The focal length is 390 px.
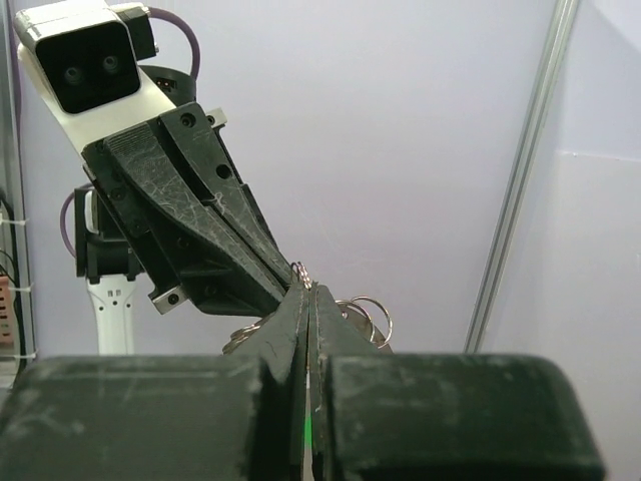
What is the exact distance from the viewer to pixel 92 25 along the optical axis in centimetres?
17.4

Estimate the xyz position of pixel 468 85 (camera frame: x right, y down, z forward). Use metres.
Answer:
(0.323, -0.336, 0.825)

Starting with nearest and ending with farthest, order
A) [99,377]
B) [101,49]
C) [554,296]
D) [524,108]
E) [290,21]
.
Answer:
[99,377]
[101,49]
[290,21]
[554,296]
[524,108]

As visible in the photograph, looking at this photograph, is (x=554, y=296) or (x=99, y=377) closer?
(x=99, y=377)

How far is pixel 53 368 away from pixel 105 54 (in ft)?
0.646

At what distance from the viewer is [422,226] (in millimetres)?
896

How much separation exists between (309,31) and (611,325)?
754mm

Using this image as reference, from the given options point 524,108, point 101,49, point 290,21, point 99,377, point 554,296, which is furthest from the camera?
point 524,108

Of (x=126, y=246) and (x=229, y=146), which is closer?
(x=126, y=246)

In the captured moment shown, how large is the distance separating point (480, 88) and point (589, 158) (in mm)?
257

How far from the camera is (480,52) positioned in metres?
0.809

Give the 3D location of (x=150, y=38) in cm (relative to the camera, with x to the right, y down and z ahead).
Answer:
(-8.5, -10.6, 20.1)

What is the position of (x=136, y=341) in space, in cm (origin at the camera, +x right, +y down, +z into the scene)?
(-38.6, 20.8, 84.7)

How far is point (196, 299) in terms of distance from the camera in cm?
20.9

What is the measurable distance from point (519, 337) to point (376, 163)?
0.499 meters

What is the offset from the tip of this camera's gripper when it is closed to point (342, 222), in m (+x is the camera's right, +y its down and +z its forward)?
(0.061, -0.066, 0.709)

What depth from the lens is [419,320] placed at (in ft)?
3.166

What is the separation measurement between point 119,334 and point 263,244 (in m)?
0.453

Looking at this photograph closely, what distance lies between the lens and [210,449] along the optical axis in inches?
1.19

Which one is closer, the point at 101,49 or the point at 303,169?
the point at 101,49

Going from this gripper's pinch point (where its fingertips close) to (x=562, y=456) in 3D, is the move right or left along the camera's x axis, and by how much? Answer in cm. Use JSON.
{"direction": "right", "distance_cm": 2.1}

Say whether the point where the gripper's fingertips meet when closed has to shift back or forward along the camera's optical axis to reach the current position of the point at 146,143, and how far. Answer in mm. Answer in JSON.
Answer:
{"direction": "forward", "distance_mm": 37}

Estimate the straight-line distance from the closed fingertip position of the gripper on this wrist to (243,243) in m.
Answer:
0.045

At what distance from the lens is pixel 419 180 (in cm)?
86.4

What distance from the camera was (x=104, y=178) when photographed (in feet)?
0.621

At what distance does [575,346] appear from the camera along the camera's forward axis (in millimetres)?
733

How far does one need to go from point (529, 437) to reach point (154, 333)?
91.4 cm
